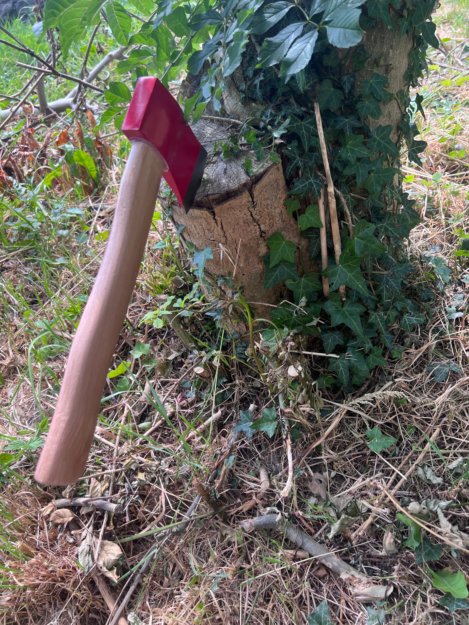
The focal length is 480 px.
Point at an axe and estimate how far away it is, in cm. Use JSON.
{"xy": [119, 270], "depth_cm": 43.5}
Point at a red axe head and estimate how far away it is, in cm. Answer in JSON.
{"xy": [167, 137], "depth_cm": 48.6}
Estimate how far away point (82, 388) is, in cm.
40.4
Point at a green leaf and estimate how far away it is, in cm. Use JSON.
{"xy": [298, 54], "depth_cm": 44.9}
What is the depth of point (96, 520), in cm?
57.8
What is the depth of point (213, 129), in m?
0.584
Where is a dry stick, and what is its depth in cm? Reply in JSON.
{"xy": [329, 196], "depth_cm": 56.4}
